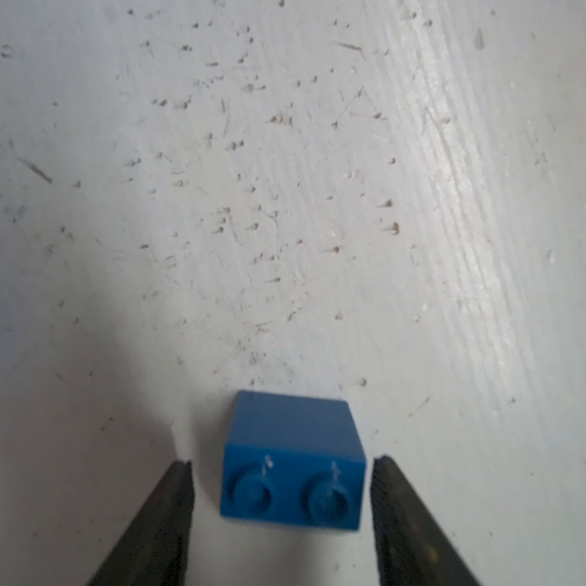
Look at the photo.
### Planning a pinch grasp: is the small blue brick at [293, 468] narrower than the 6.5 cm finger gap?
Yes.

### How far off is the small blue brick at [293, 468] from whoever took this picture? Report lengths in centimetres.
Approximately 9 cm.

